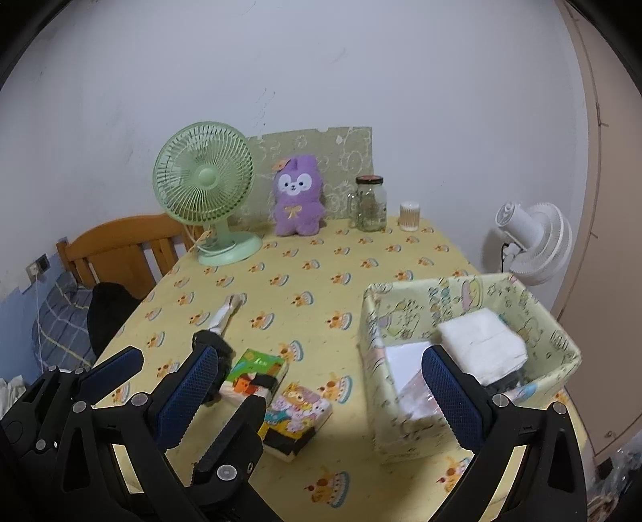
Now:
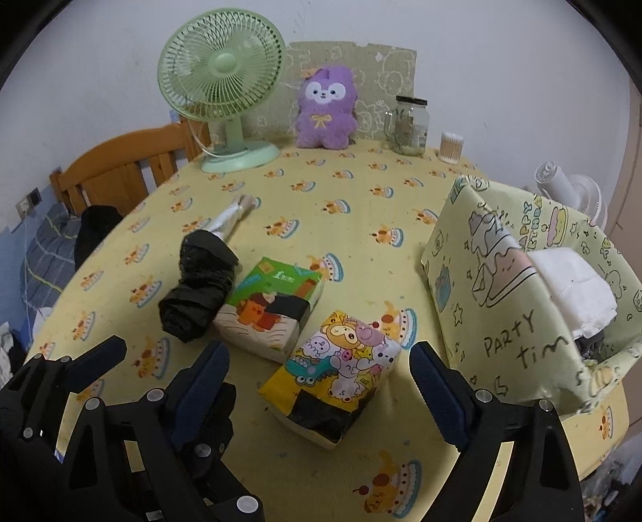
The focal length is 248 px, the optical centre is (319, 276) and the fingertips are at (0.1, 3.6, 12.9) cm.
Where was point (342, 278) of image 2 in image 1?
[302, 358]
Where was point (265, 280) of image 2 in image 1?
[249, 364]
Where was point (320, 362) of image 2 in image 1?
[280, 412]
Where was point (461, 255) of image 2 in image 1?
[366, 344]
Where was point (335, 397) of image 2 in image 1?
[288, 431]
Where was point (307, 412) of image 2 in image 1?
[272, 440]
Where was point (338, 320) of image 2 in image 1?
[293, 388]
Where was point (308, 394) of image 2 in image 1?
[273, 429]
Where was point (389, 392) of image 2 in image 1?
[327, 430]
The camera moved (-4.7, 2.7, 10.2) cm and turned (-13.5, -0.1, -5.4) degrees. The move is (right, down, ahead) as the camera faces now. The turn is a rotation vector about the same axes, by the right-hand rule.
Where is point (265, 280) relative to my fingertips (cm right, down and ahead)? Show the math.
In image 1: (249, 364)
Lens distortion: too large to triangulate
Depth by eye ≈ 17.7 cm
Right of the camera = (x - centre x) × depth / focal length = (265 - 319) × 17.7 / 248 = -3.9 cm
Down from the camera = (y - centre y) × depth / focal length = (280 - 276) × 17.7 / 248 = 0.3 cm
Offset = (right, down, depth) - fingertips = (-3.9, 0.3, 17.7) - (0.1, 3.6, 12.9) = (-4.0, -3.3, 4.8) cm
Would the fingertips close on that exact spot? no
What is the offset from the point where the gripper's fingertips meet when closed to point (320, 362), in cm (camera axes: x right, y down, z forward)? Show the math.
In image 1: (280, 412)
Lens distortion: too large to triangulate
Depth by eye ≈ 13.1 cm
Right of the camera ≈ 0.0 cm
Down from the camera ≈ 4.7 cm
Offset = (right, down, depth) - fingertips = (0.0, 4.7, 13.1) - (0.1, 3.6, 12.9) = (-0.1, 1.1, 0.2) cm
Would the fingertips close on that exact spot? maybe
